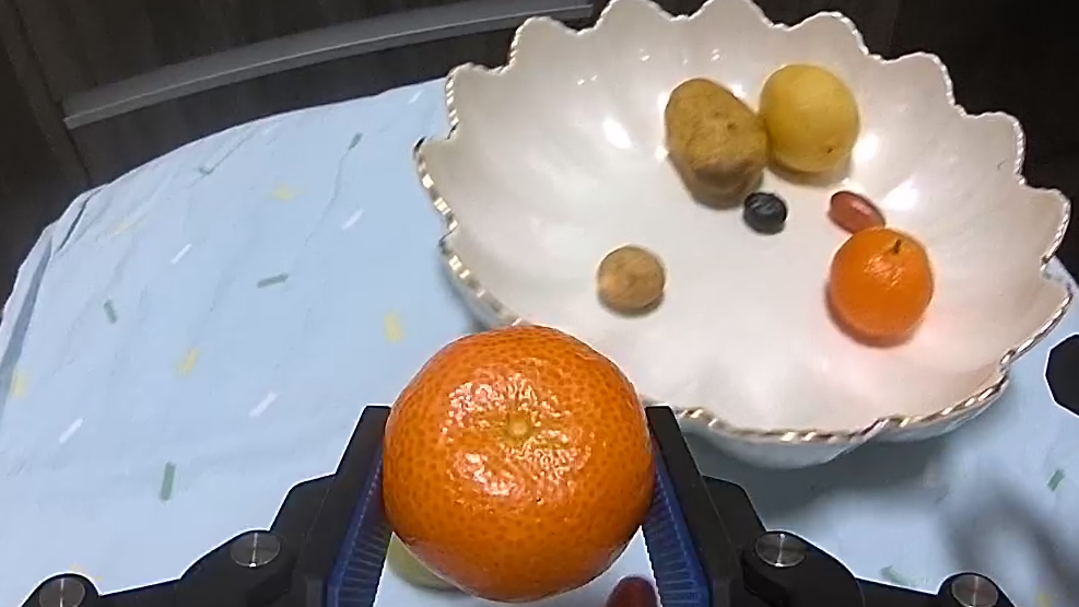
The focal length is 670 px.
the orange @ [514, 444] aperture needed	4.0 cm.
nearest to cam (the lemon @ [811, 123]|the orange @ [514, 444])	The orange.
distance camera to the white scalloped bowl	33.1 cm.
